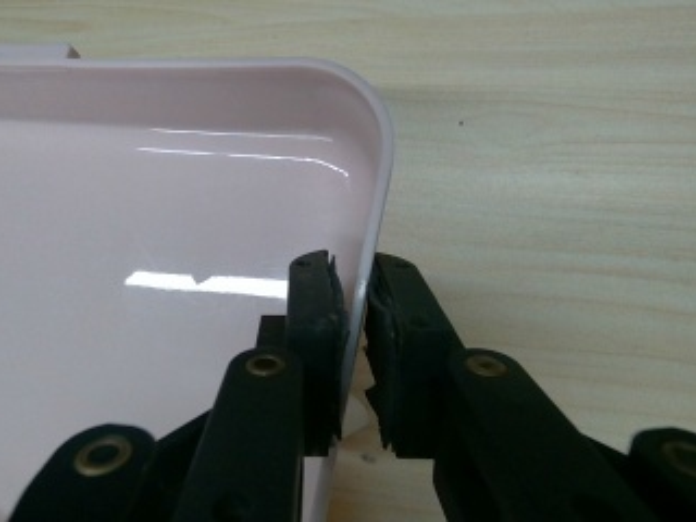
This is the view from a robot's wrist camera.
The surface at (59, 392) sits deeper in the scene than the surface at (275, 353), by 7.5 cm.
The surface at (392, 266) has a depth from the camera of 9.9 cm.
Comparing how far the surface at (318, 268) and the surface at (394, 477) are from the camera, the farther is the surface at (394, 477).
